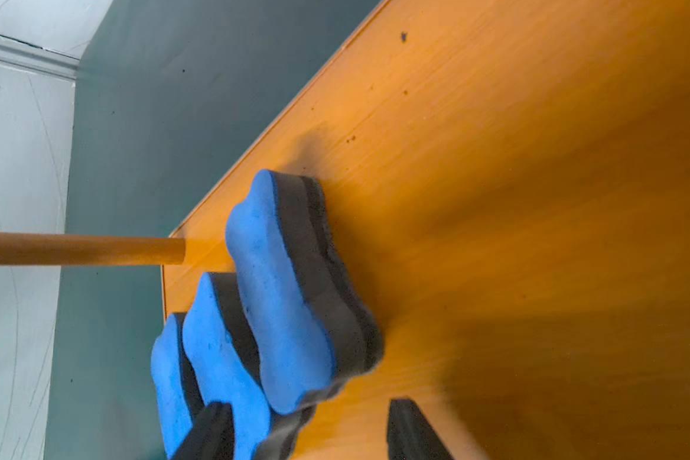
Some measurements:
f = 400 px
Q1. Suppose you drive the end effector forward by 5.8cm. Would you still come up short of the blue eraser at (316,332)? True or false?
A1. false

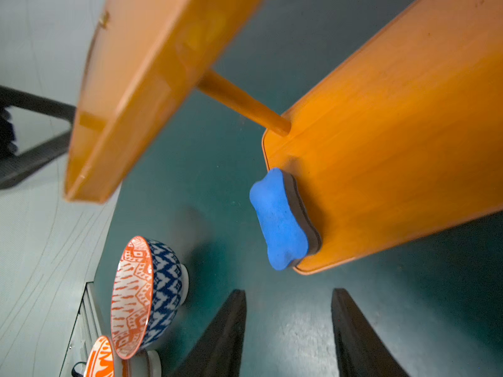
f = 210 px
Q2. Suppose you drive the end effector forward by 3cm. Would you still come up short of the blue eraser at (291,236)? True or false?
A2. true

